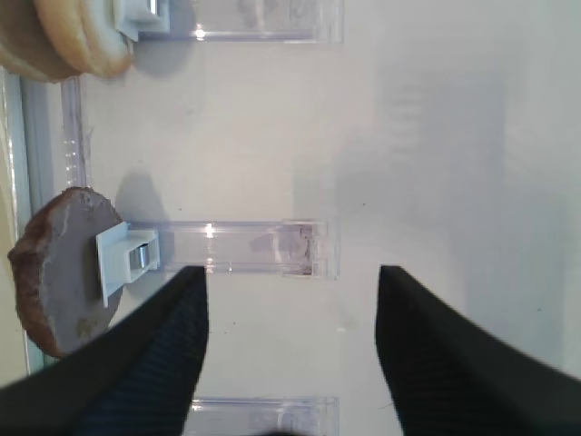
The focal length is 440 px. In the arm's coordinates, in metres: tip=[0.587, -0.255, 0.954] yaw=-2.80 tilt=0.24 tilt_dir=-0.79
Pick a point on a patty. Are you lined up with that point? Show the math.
Patty: pixel (59, 273)
Where the gripper would land: (316, 201)
Offset right in the image ≈ -0.123 m
Offset up in the image ≈ -0.025 m
Image right, in the arm's axes = (cos(yaw), sin(yaw)) = (cos(-2.80), sin(-2.80)) = (-0.942, -0.335)
Image up, in the arm's axes = (-sin(yaw), cos(yaw)) = (0.335, -0.942)
Move = offset right · image right + offset up · image up = -0.123 · (-0.942, -0.335) + (-0.025) · (0.335, -0.942) = (0.107, 0.065) m
Goal = tip + move = (0.587, -0.255) + (0.107, 0.065) = (0.694, -0.190) m
Length of the move = √(0.107² + 0.065²) = 0.125 m
Lined up (within 0.02 m)? 0.125 ≥ 0.02, so no
